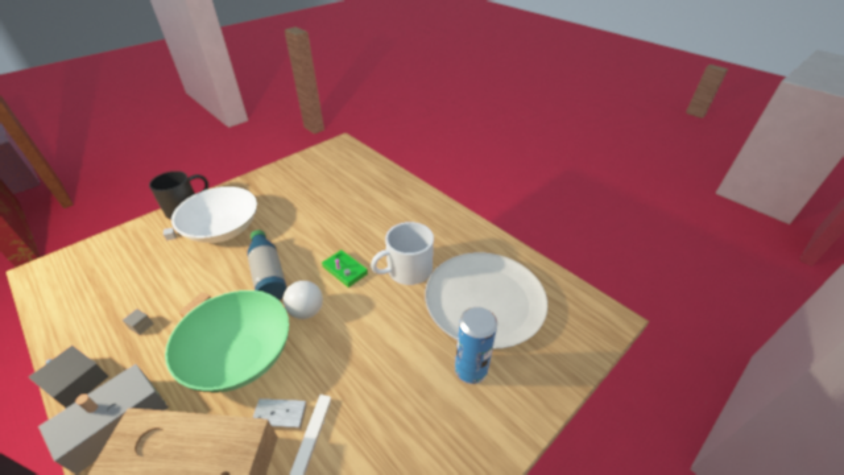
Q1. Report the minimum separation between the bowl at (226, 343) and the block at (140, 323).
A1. around 9 centimetres

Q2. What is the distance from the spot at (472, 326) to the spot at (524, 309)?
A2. around 22 centimetres

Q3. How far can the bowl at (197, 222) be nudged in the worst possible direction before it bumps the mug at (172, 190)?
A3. around 1 centimetre

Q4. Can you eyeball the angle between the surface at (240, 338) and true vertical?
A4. around 88 deg

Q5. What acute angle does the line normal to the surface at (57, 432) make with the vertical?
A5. around 0 deg

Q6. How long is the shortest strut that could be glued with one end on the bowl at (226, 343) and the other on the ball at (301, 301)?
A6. around 1 centimetre

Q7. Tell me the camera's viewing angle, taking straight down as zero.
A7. around 47 deg

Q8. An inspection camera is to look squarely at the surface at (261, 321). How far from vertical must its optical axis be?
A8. around 38 deg

